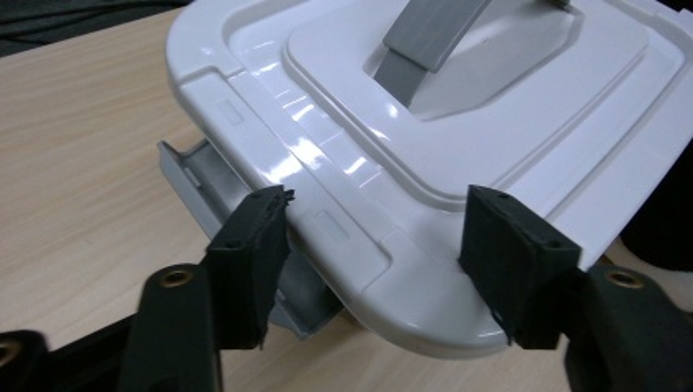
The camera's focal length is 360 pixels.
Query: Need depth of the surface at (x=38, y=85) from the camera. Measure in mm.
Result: 286 millimetres.
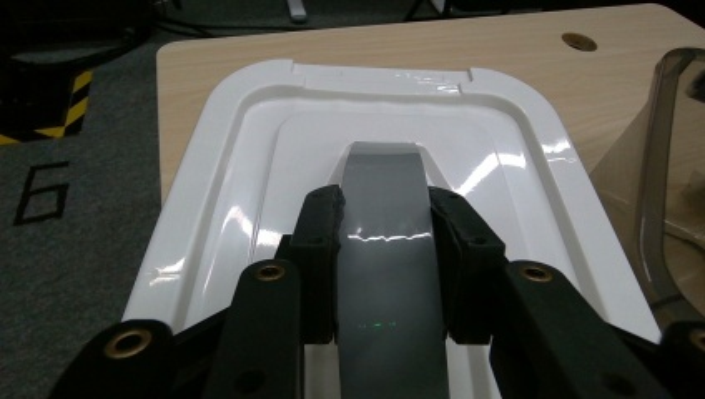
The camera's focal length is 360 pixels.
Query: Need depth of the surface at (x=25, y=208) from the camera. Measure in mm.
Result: 944 millimetres.
